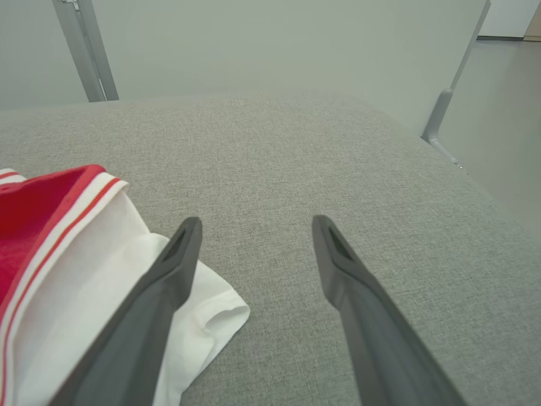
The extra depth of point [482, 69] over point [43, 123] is 239.6 centimetres.
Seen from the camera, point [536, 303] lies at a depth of 18.7 centimetres.
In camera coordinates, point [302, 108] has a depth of 37.5 centimetres.
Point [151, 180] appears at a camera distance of 22.9 centimetres.
